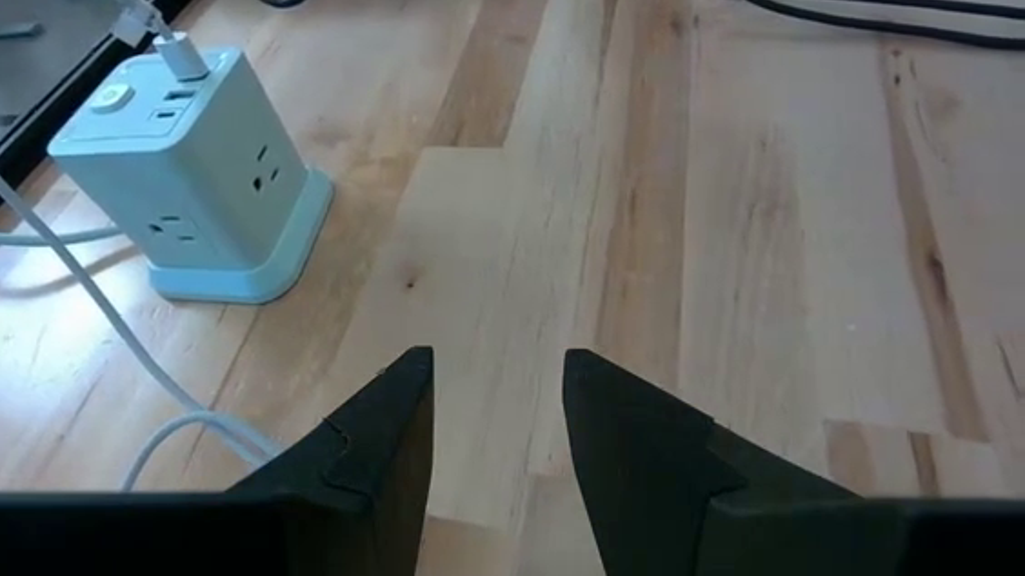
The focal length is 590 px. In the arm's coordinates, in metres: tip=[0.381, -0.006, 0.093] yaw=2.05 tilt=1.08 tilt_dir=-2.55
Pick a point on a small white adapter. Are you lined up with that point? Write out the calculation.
Small white adapter: at (175, 149)
Where the gripper would land, going straight down: (551, 539)
Error right in the picture ≈ -0.115 m
Error up in the picture ≈ 0.116 m
Picture right, in the arm's axes = (cos(yaw), sin(yaw)) = (cos(2.05), sin(2.05)) = (-0.461, 0.887)
Picture up, in the arm's axes = (-sin(yaw), cos(yaw)) = (-0.887, -0.461)
Move = error right * picture right + error up * picture up = -0.115 * (-0.461, 0.887) + 0.116 * (-0.887, -0.461) = (-0.050, -0.155) m
Target = tip + move = (0.381, -0.006) + (-0.050, -0.155) = (0.331, -0.161) m
Length of the move = sqrt((-0.050)^2 + (-0.155)^2) = 0.163 m
Lined up (within 0.02 m)? 0.163 >= 0.02, so no
